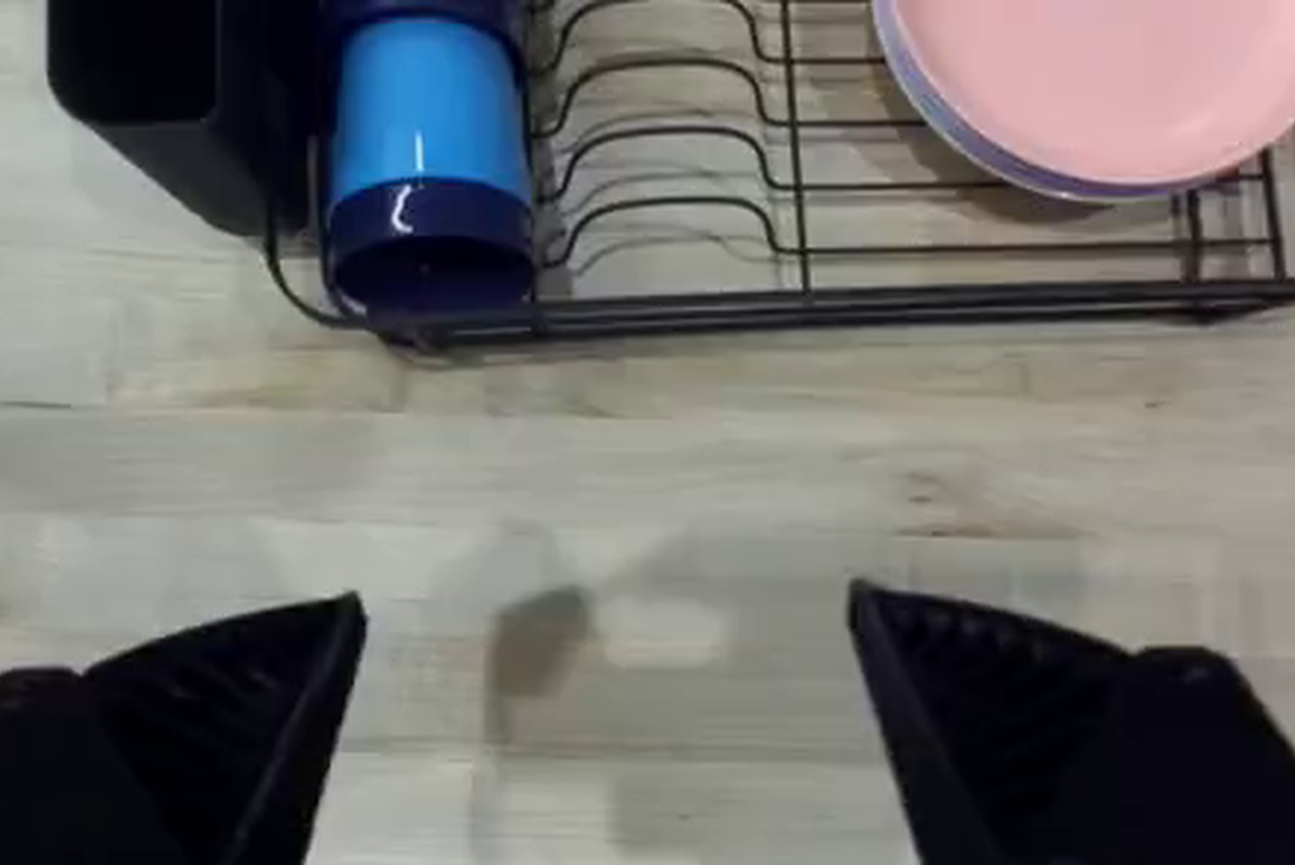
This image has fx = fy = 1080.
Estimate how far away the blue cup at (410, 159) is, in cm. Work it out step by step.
Physical span ≈ 6.6 cm
Edge pixels: (331, 159), (526, 159)
Span in pixels = 526 - 331 = 195 px
Distance from the camera = focal length * physical span / span in pixels = 1080 * 6.6 / 195 = 36.6 cm
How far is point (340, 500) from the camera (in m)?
0.433
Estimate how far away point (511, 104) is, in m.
0.379
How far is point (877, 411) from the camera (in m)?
0.433
